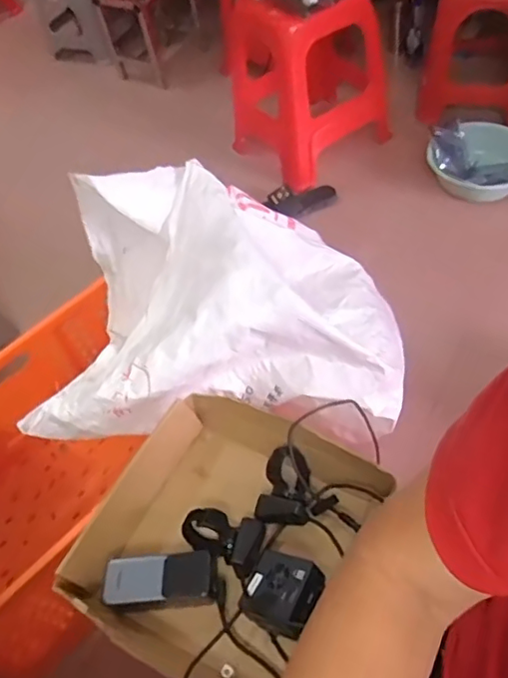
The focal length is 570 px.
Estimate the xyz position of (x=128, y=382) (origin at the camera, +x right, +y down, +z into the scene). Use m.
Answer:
(-0.175, 0.061, 0.833)

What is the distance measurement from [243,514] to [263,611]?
0.147m

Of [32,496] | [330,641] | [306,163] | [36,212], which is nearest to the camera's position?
[330,641]

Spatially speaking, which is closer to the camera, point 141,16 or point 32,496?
point 32,496

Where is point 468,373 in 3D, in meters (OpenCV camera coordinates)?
(0.500, 0.081, 1.291)

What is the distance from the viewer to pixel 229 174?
1768 millimetres

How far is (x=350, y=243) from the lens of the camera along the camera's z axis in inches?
61.99

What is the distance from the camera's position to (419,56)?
1.961 metres

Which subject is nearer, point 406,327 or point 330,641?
point 330,641

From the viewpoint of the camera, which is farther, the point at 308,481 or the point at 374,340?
the point at 374,340

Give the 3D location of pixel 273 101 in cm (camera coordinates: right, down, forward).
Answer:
(5.9, -68.3, 161.4)

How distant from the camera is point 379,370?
849 mm

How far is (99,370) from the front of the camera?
88.2cm

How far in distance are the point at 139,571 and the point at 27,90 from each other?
6.415ft

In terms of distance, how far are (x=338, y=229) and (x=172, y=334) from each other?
919 mm

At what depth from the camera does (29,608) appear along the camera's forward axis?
91.8 cm

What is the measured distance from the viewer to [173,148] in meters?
1.694

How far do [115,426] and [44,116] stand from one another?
161.0 cm

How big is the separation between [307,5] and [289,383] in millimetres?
1079

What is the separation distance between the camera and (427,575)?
30.3cm

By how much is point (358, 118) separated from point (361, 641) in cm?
158.8

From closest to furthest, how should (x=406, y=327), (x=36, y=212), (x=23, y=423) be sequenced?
(x=23, y=423) < (x=406, y=327) < (x=36, y=212)

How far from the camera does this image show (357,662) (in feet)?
0.985
